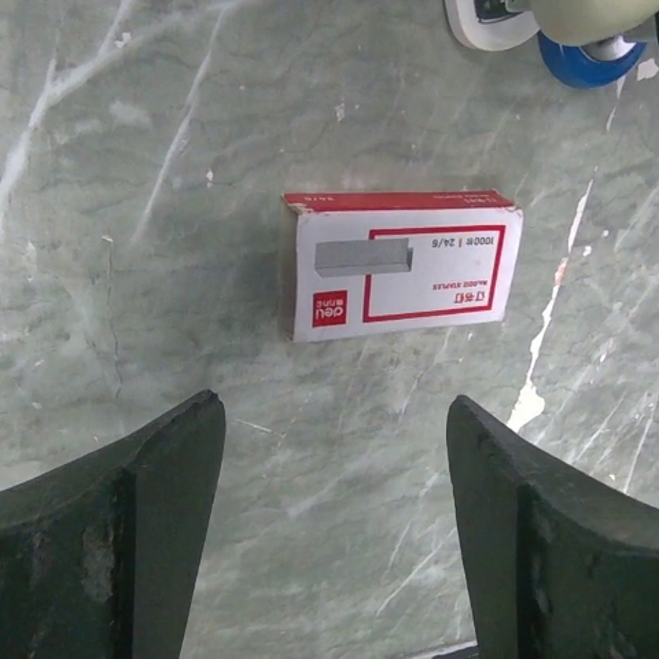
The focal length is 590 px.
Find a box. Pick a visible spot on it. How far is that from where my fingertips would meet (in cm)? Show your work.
Where the fingertips would meet: at (332, 402), depth: about 14.9 cm
Box: at (396, 260), depth: about 16.3 cm
Ahead = object depth - fingertip depth = 16.3 - 14.9 = 1.4 cm
Right of the fingertips: about 1.7 cm
Down from the fingertips: about -3.8 cm
Straight-line distance = sqrt(ahead^2 + right^2 + down^2) = sqrt(1.4^2 + 1.7^2 + (-3.8)^2) = 4.4 cm
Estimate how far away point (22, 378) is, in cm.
15.4
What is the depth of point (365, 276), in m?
0.162
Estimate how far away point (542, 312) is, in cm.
21.5
